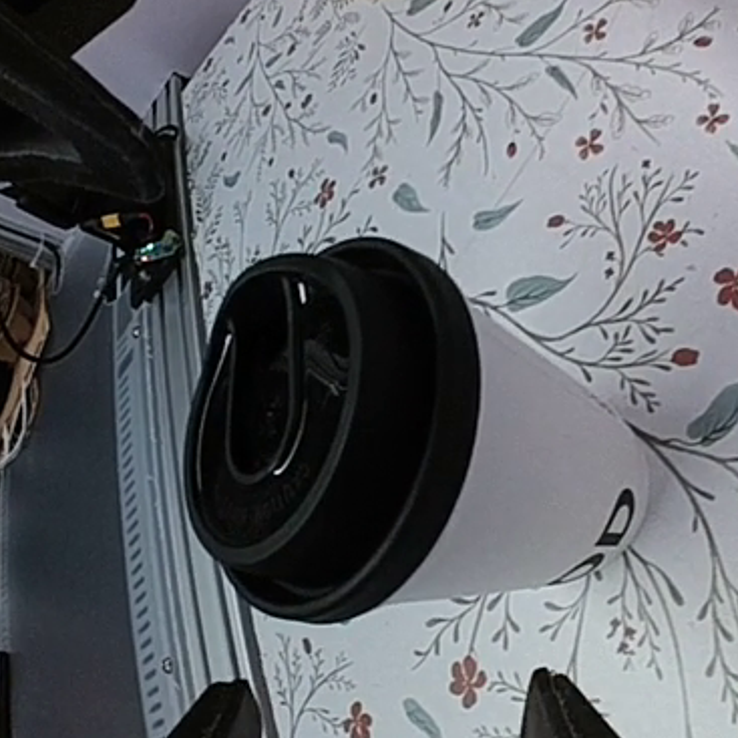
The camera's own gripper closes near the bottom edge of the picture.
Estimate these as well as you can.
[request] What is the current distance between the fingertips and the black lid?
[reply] Approx. 2.2 inches
